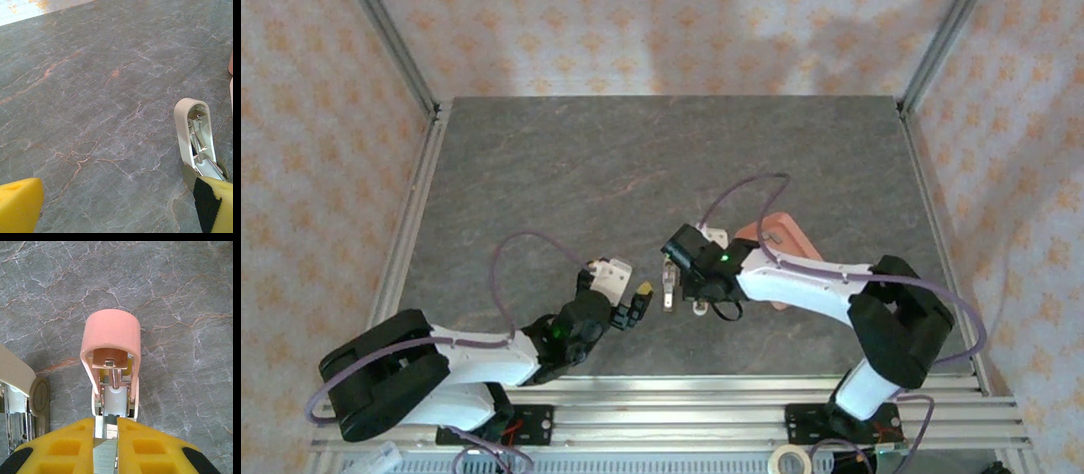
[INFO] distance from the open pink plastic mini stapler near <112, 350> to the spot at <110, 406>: 5.6 cm
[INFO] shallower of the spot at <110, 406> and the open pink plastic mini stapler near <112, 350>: the open pink plastic mini stapler near <112, 350>
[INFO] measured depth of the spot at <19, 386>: 10.0 cm
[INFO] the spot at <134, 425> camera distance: 8.2 cm
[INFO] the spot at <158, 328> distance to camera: 12.8 cm
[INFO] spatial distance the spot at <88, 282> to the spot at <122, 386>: 7.4 cm
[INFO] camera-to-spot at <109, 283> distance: 12.8 cm
